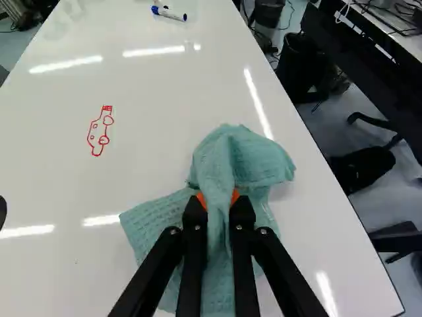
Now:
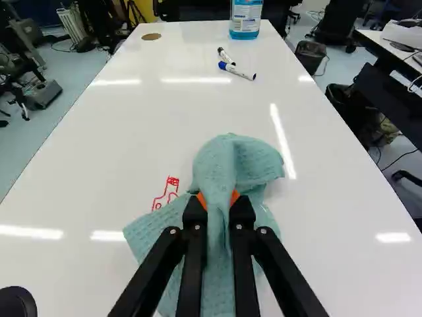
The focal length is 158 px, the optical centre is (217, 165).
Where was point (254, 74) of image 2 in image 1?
[184, 15]
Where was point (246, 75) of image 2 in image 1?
[178, 16]
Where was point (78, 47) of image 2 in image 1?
[19, 26]
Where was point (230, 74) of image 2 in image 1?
[164, 20]
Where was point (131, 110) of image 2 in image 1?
[66, 60]
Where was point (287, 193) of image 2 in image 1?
[201, 104]
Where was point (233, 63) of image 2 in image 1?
[165, 7]
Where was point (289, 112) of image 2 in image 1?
[214, 45]
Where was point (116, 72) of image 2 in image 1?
[50, 30]
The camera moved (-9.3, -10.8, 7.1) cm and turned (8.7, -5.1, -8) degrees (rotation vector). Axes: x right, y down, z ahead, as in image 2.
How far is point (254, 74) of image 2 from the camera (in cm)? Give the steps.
In image 1: (184, 15)
Lens distortion: small
With the camera's turn undone = (184, 15) rotated by (-8.7, 5.1, 8) degrees = (218, 54)
Parallax in x = 218 - 254 = -36 px
Pixels from centre = 218 - 217 = 1 px
Depth = (focal length · move right - pixels from centre · move ahead) / parallax = (158 · (-9.3) - 1 · 7.1) / (-36) = (-1469.4 - 7.1) / (-36) = -1476.5 / (-36) = 41.0 cm
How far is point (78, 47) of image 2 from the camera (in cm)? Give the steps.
In image 1: (19, 26)
Lens distortion: too large to triangulate
Depth ≈ 244.0 cm
